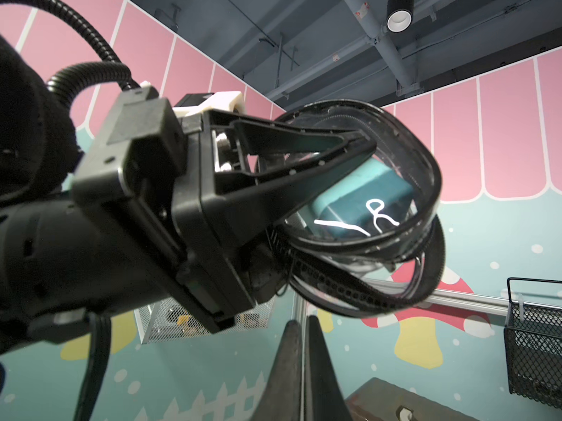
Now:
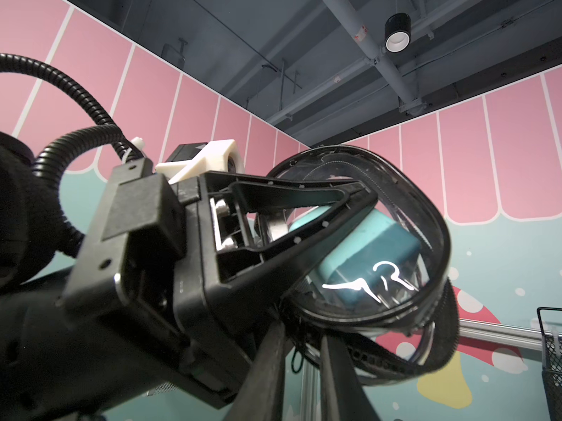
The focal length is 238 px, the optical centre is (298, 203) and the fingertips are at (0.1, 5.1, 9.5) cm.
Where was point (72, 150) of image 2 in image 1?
[82, 79]
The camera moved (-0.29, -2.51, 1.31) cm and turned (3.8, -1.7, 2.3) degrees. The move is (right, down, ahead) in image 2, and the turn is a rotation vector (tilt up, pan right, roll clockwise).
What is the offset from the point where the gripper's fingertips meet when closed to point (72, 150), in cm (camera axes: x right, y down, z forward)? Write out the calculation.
In image 1: (82, 79)
Lens distortion: small, but non-square pixels can throw off triangulation
Depth by eye ≈ 11.2 cm
Right of the camera ≈ -10.6 cm
Down from the camera ≈ -2.3 cm
From the fingertips = (right, down, depth) - fingertips = (-10.6, -2.3, 11.2) - (0.1, 5.1, 9.5) = (-10.7, -7.4, 1.7) cm
Between the fingers? no
